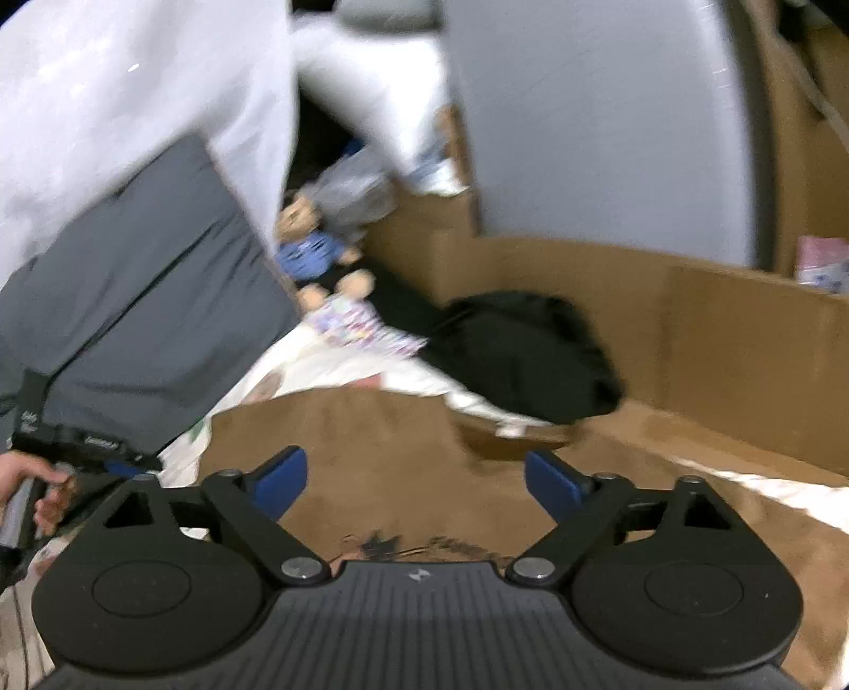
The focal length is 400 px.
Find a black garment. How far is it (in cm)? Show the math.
Location: (526, 351)
Endpoints: (502, 408), (562, 300)
Size in pixels = √((562 − 502)² + (408 − 300)²) = 124 px
Physical size ≈ 17.5 cm
Depth = focal length × physical size / size in pixels = 400 × 17.5 / 124 = 56.5 cm
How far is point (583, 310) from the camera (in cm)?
54.7
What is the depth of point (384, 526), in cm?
39.9
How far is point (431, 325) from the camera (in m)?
0.719
